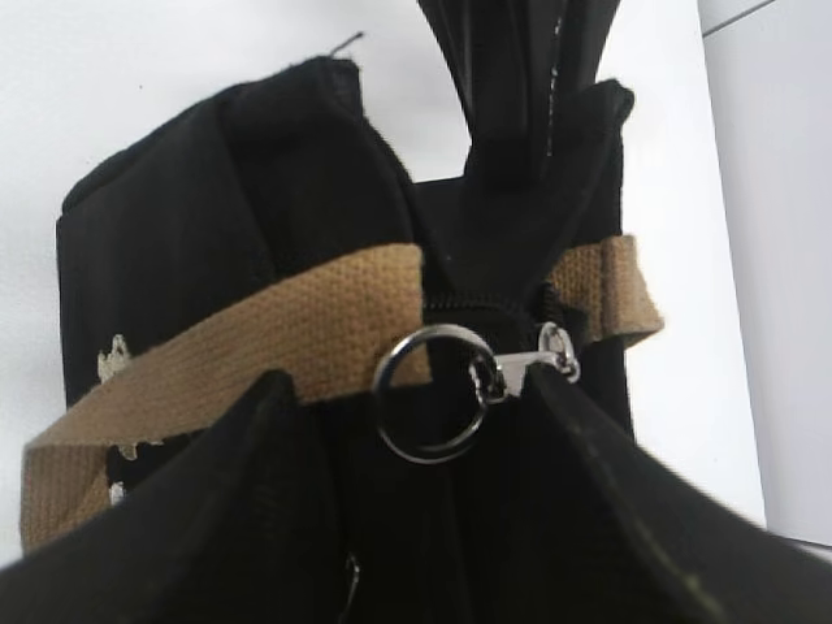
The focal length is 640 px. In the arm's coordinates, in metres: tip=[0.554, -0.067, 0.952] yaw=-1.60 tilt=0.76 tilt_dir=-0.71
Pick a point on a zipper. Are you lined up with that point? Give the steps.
Zipper: pixel (468, 306)
Going straight down, the gripper lands at: (412, 422)
Error right in the picture ~ 0.008 m
Error up in the picture ~ 0.022 m
Picture right, in the arm's axes = (cos(yaw), sin(yaw)) = (cos(-1.60), sin(-1.60)) = (-0.029, -1.000)
Picture up, in the arm's axes = (-sin(yaw), cos(yaw)) = (1.000, -0.029)
Move = error right * picture right + error up * picture up = 0.008 * (-0.029, -1.000) + 0.022 * (1.000, -0.029) = (0.022, -0.009) m
Goal = tip + move = (0.554, -0.067) + (0.022, -0.009) = (0.576, -0.076) m
Length of the move = sqrt(0.022**2 + (-0.009)**2) = 0.024 m
Lined up (within 0.02 m)? 0.024 >= 0.02, so no
